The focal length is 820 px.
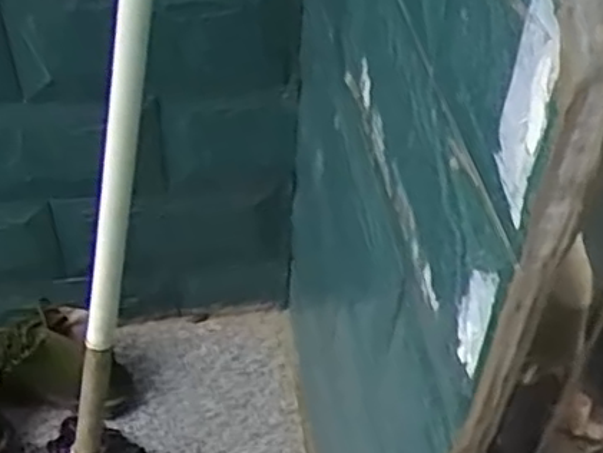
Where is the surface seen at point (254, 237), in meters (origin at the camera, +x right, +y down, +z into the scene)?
(-0.062, 0.014, 1.067)

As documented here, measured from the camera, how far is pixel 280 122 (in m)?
0.94

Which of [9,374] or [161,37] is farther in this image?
[9,374]

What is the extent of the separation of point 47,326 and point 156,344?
0.16m

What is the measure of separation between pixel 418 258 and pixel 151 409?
661 mm

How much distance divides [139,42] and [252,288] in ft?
1.40

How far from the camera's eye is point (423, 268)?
46.7 cm

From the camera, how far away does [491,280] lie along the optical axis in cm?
36.5

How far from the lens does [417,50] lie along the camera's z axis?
17.58 inches

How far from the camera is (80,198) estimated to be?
960 millimetres

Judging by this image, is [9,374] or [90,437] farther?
[9,374]

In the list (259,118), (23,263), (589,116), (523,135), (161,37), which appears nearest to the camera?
(589,116)

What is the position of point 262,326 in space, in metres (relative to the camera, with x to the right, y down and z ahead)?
(-0.054, 0.139, 1.143)

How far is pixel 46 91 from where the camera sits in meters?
0.86

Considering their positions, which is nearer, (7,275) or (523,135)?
(523,135)

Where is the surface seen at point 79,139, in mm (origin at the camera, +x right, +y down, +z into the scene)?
(-246, -96, 904)

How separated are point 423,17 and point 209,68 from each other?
0.46 meters

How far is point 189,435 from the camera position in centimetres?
102.4

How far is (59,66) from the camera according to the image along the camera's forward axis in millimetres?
831

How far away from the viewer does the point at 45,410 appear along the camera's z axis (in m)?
1.01

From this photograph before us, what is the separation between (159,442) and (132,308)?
198 mm

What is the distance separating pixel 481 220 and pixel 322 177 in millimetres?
621

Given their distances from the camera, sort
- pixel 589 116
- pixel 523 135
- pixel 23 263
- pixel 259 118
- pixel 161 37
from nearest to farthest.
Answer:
pixel 589 116
pixel 523 135
pixel 161 37
pixel 259 118
pixel 23 263
